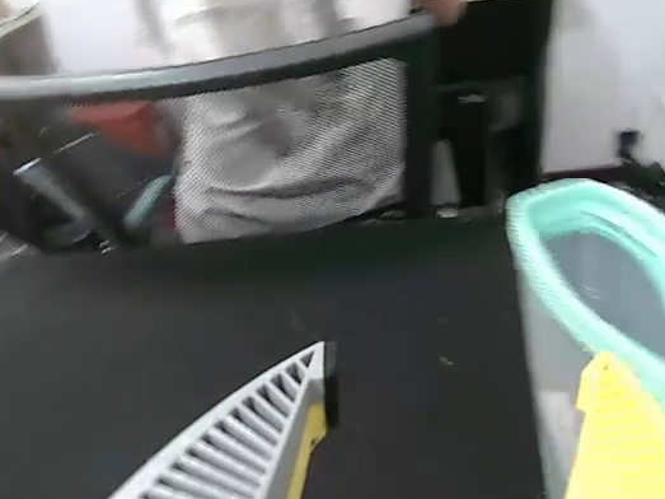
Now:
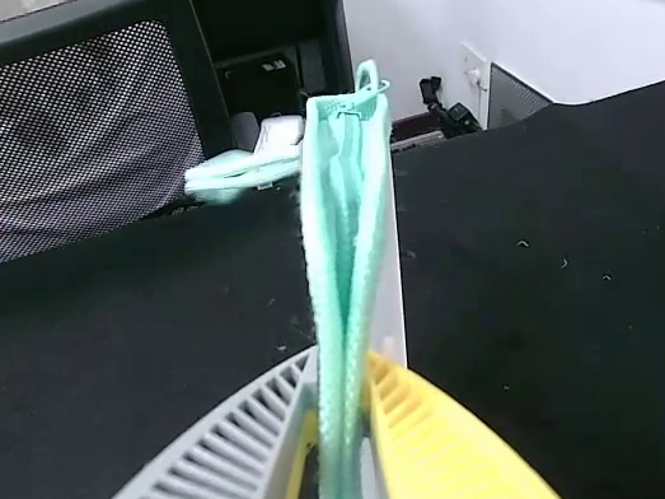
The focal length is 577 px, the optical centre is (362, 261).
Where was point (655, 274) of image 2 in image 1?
out of view
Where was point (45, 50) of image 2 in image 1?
[294, 75]
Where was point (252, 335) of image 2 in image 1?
[431, 342]
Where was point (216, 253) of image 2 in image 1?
[409, 266]
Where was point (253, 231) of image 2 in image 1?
[444, 252]
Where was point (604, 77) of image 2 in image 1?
out of view
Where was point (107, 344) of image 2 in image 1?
[310, 322]
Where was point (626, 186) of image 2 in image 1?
out of view
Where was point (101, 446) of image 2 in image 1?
hidden
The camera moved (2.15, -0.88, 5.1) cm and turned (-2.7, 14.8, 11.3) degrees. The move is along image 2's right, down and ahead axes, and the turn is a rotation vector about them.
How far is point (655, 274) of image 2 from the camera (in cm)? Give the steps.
In image 1: out of view, so can't triangulate
Depth ≈ 37.9 cm
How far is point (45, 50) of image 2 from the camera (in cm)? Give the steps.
In image 1: (294, 75)
Lens distortion: small
Corrected for the turn = (294, 75) rotated by (2.7, -14.8, -11.3) degrees = (90, 63)
Shift in x = 90 − 45 = 45 px
Pixels from centre = 90 − 362 = -272 px
Depth = (focal length × move right − pixels from centre × move ahead) ÷ shift = (577 × 2.15 − (-272) × 5.1) ÷ 45 = (1240.55 − (-1387.2)) ÷ 45 = 2627.75 ÷ 45 = 58.4 cm
